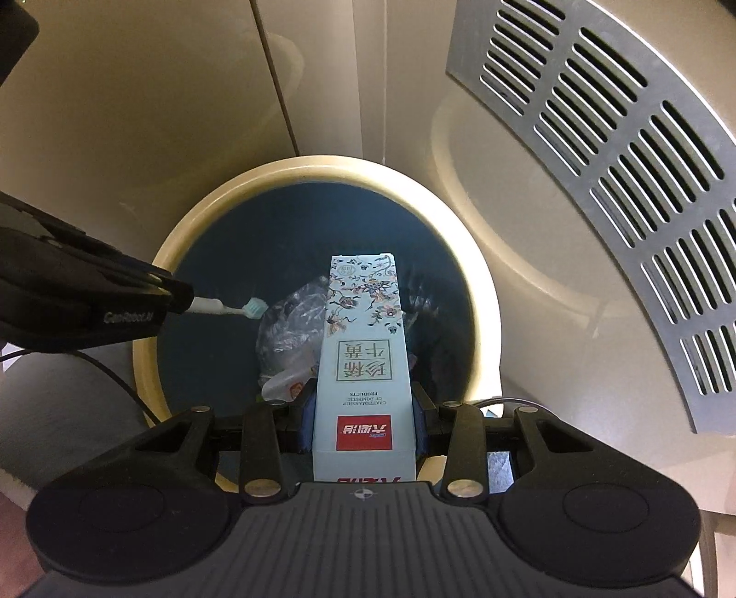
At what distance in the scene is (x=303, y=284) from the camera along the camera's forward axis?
441 mm

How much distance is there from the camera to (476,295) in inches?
8.23

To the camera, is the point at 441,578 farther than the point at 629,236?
No

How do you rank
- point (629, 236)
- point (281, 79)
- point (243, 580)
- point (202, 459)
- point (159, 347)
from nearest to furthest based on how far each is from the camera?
point (243, 580)
point (202, 459)
point (629, 236)
point (281, 79)
point (159, 347)

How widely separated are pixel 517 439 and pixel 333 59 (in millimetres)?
268

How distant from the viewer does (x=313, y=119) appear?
265 millimetres

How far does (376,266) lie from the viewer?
7.35 inches

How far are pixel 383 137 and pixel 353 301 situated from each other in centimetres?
18.6

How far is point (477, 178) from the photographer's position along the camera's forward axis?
19.7 centimetres

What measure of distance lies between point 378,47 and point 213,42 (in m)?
0.112

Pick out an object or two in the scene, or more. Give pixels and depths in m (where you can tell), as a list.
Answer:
- grey slotted vent grille (612, 184): 0.105 m
- long pale floral box (363, 349): 0.142 m
- black cable (115, 377)

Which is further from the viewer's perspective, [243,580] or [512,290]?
[512,290]

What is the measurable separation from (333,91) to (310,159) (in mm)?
80

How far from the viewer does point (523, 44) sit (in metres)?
0.100

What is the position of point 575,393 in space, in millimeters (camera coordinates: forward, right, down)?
(205, 147, 62)

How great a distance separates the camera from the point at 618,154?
93 mm

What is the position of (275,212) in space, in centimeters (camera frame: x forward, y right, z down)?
(27.5, -7.6, -7.8)

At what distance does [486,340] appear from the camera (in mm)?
204
